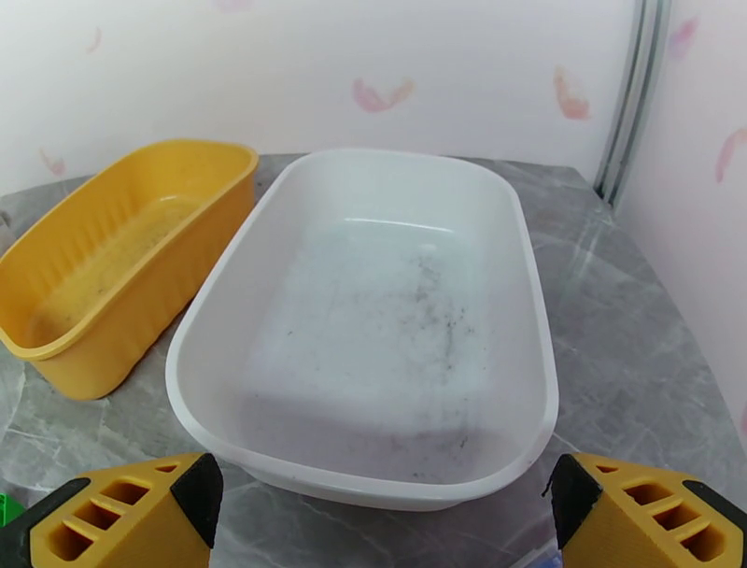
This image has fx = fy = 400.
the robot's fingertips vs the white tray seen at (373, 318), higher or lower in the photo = Lower.
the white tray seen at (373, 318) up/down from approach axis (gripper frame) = Down by 0.048 metres.
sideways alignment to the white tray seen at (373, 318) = Left by 0.008 metres.
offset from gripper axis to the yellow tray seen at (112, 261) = Left by 0.237 metres and down by 0.023 metres.
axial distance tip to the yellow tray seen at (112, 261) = 0.200 metres.
